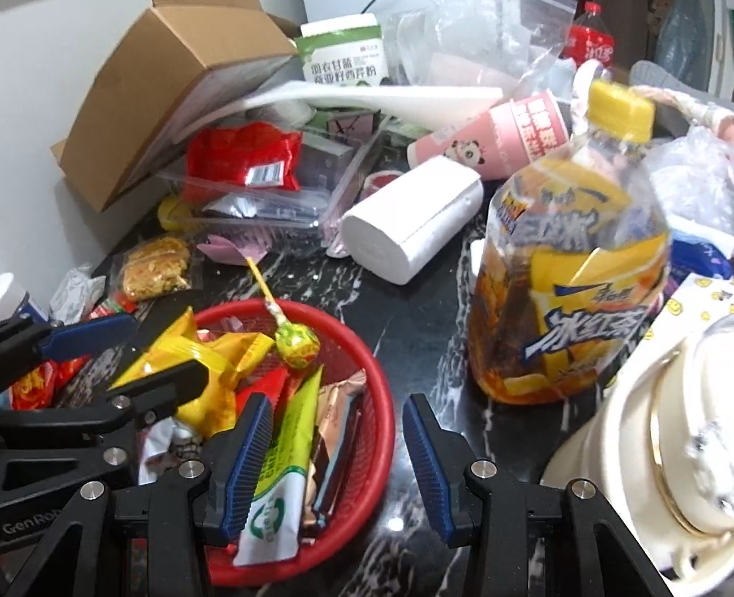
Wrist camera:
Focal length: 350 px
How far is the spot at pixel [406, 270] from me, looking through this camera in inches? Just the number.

11.0

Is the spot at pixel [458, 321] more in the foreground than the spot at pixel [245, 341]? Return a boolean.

false

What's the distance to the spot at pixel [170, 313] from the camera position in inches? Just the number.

12.2

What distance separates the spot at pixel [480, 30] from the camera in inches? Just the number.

12.2

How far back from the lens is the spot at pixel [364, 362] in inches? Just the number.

7.6

